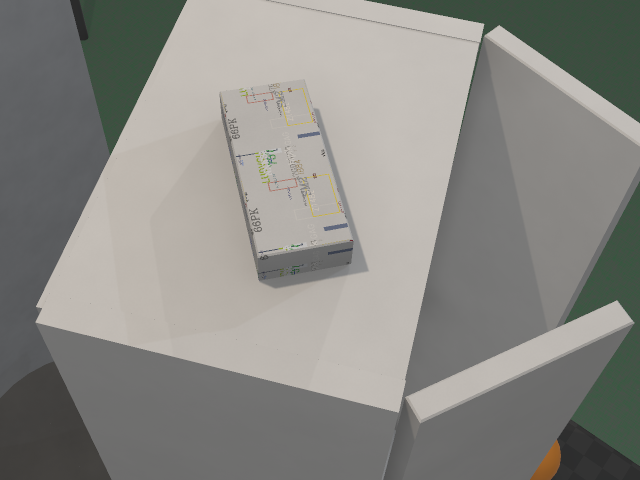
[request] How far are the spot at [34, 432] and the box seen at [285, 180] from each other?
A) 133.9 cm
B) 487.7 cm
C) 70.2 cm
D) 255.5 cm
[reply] C) 70.2 cm
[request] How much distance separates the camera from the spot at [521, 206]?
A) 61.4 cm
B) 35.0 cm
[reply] A) 61.4 cm
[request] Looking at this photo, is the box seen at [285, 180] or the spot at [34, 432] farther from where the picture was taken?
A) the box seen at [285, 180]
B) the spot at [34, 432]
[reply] B) the spot at [34, 432]
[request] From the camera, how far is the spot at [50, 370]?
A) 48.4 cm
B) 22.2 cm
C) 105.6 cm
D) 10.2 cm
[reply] C) 105.6 cm
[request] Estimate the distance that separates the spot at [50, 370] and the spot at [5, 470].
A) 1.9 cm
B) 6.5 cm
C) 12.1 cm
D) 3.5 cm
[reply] C) 12.1 cm
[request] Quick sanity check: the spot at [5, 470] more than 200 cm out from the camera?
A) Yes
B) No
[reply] B) No
